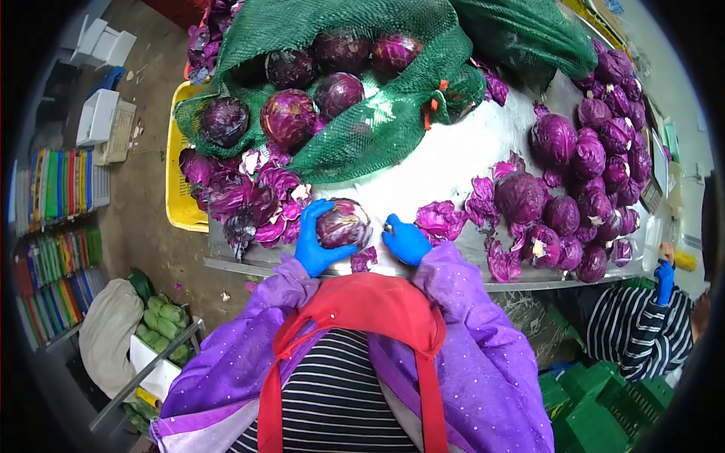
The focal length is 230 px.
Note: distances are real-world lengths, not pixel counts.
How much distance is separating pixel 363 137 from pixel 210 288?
144.3cm

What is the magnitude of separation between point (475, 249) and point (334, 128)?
0.40m

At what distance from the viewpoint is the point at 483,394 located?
6.22 inches

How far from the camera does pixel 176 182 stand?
690 mm

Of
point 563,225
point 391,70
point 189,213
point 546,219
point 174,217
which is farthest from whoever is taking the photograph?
point 189,213

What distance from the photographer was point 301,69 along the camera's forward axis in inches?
14.41

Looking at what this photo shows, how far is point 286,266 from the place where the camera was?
371mm

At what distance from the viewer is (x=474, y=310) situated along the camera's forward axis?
0.32 metres

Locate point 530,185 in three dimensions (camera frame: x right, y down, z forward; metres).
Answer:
(0.330, -0.086, 0.371)

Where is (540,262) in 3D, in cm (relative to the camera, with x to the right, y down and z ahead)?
(40.7, 7.8, 42.1)

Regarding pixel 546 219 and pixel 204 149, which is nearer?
pixel 204 149

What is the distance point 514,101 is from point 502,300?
1.27 m

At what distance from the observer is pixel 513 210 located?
1.327 feet

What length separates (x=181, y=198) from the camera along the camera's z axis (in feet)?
2.43

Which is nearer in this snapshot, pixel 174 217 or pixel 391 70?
pixel 391 70

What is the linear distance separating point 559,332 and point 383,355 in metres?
2.18

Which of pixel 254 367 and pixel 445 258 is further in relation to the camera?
pixel 445 258

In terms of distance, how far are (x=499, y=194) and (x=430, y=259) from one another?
22.9 cm

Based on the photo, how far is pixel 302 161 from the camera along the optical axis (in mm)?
393

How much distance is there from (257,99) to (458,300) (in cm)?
57.3

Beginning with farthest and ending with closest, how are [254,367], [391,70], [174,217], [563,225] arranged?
1. [174,217]
2. [563,225]
3. [391,70]
4. [254,367]

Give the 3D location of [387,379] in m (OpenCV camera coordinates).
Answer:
(0.020, 0.133, 0.173)

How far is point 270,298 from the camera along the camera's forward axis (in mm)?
346
